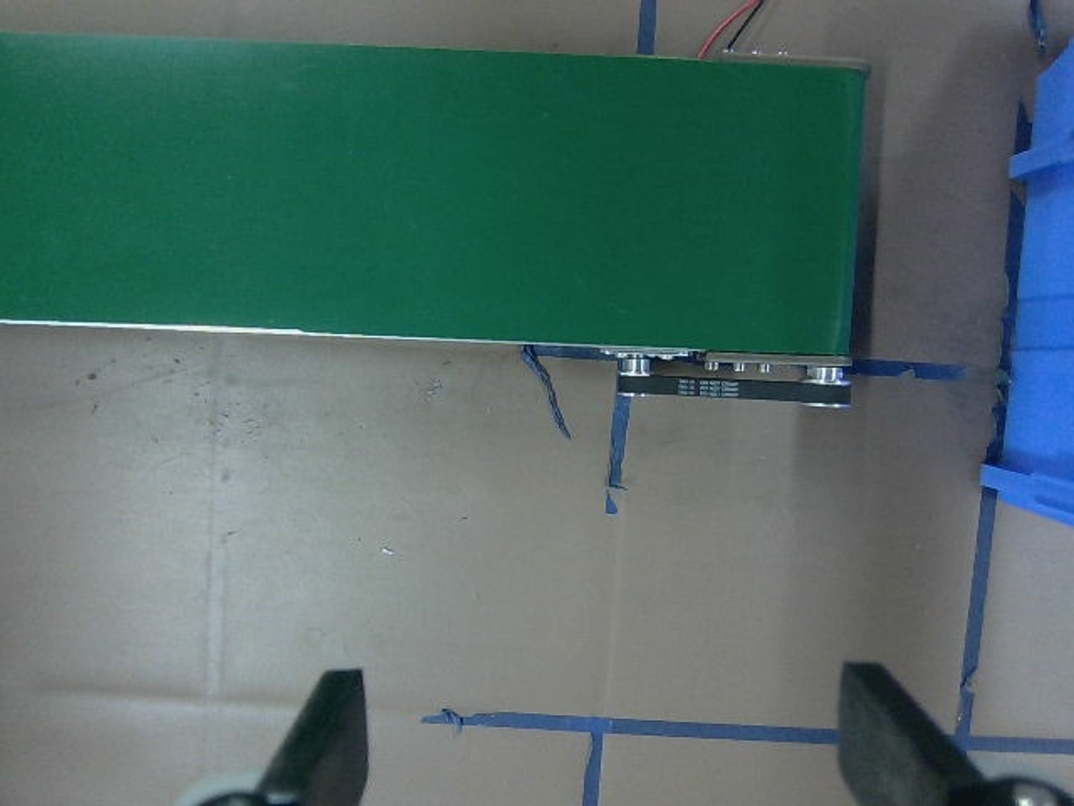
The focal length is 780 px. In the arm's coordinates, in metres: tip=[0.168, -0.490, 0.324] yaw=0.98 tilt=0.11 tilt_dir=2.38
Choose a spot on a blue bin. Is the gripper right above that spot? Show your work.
Blue bin: pixel (1031, 477)
Going straight down, the gripper lands at: (552, 491)
Gap right in the image ≈ 0.270 m
Gap up in the image ≈ 0.008 m
Image right, in the arm's axes = (cos(yaw), sin(yaw)) = (cos(0.98), sin(0.98)) = (0.557, 0.830)
Image up, in the arm's axes = (-sin(yaw), cos(yaw)) = (-0.830, 0.557)
Move = gap right × image right + gap up × image up = 0.270 × (0.557, 0.830) + 0.008 × (-0.830, 0.557) = (0.144, 0.229) m
Target = tip + move = (0.168, -0.490) + (0.144, 0.229) = (0.312, -0.261) m
Length of the move = √(0.144² + 0.229²) = 0.271 m
Lined up (within 0.02 m)? 0.271 ≥ 0.02, so no
